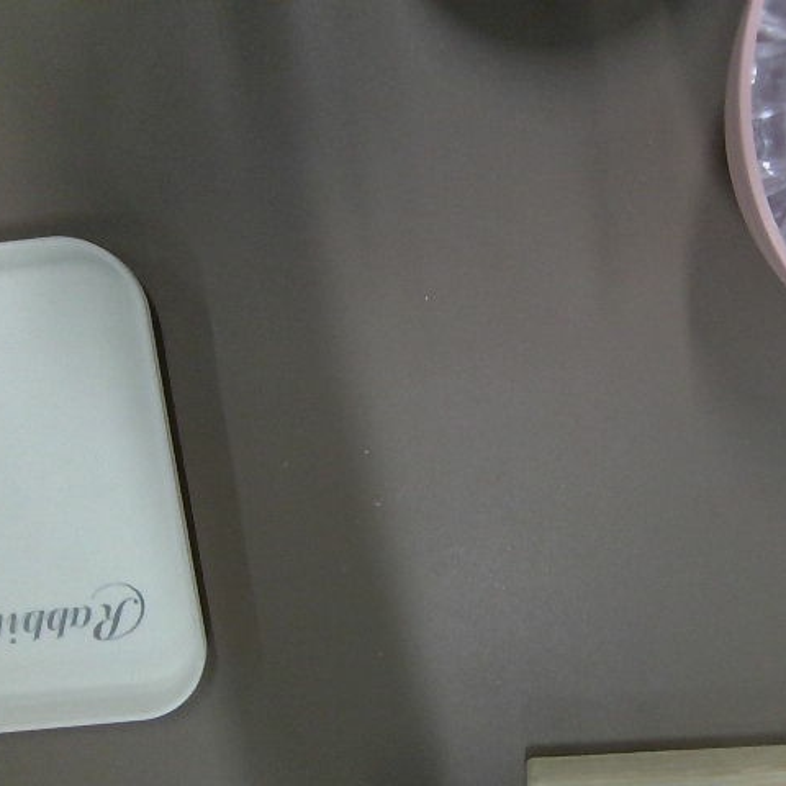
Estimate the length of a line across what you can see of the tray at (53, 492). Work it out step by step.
Actual span ≈ 23.2 cm
Opposite edges: (80, 241), (80, 726)
Apparent span = 726 - 241 = 485 px
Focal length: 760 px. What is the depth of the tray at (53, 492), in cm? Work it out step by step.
Depth = focal length · actual span / apparent span = 760 · 23.2 / 485 = 36.4 cm
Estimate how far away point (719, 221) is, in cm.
33.5
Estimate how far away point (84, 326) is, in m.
0.340
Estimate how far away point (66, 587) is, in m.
0.359
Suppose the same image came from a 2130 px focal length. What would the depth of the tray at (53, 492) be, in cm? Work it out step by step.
Depth = focal length · actual span / apparent span = 2130 · 23.2 / 485 = 101.9 cm
